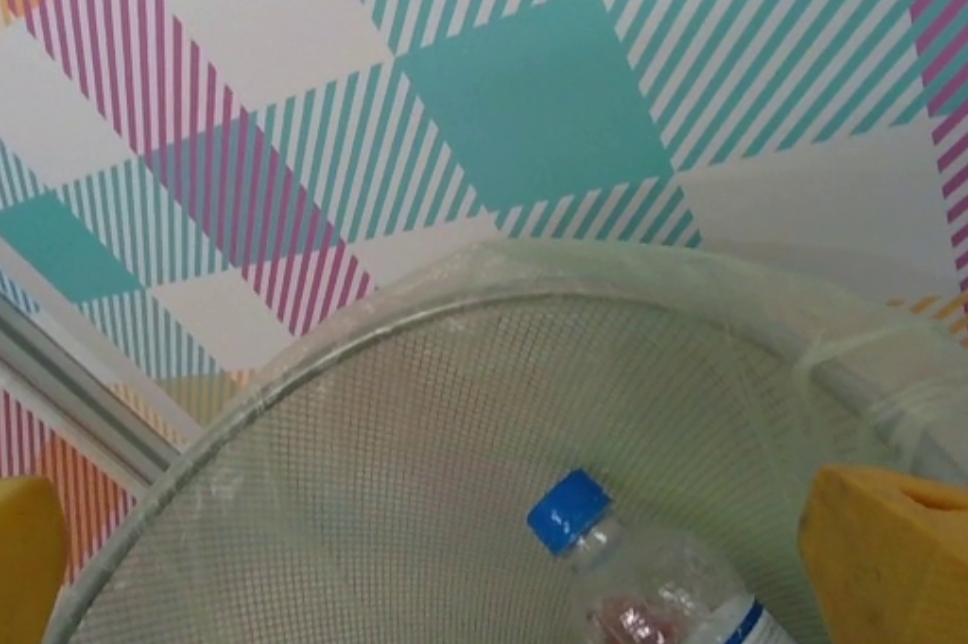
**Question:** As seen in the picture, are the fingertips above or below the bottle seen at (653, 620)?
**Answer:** Above.

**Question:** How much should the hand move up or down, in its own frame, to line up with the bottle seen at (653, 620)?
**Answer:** Down 16.3 centimeters.

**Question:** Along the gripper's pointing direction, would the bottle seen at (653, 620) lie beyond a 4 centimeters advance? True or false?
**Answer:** True.

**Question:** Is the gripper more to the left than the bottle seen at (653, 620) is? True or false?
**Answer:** True.

